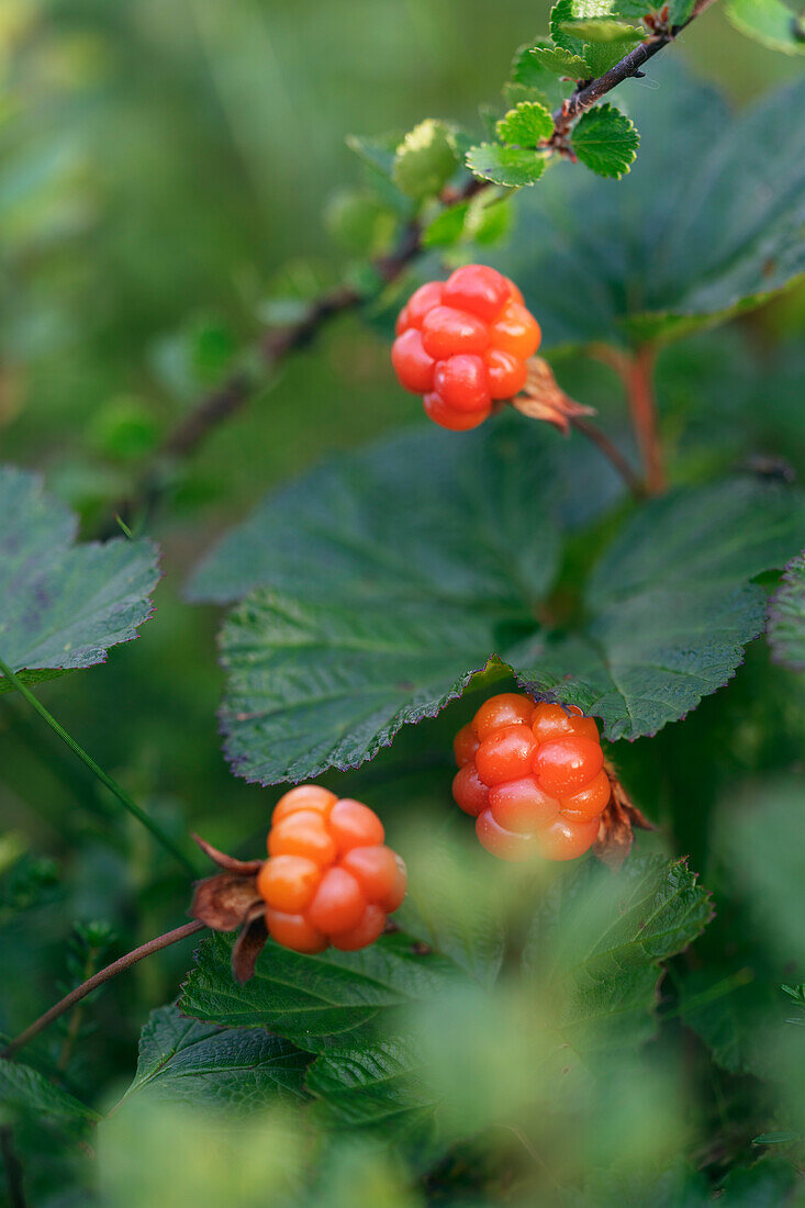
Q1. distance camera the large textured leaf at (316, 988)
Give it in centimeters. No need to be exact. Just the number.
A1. 14

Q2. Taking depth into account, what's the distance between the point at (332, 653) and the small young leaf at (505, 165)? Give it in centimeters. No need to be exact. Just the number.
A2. 7

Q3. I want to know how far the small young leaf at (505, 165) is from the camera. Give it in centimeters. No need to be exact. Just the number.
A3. 15

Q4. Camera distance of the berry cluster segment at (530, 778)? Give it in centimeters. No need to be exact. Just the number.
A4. 14

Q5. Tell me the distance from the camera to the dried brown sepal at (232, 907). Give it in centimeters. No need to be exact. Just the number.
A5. 14

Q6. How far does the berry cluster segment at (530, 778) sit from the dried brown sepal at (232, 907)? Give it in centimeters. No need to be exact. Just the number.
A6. 3

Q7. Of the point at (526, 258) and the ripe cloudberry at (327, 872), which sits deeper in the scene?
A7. point at (526, 258)

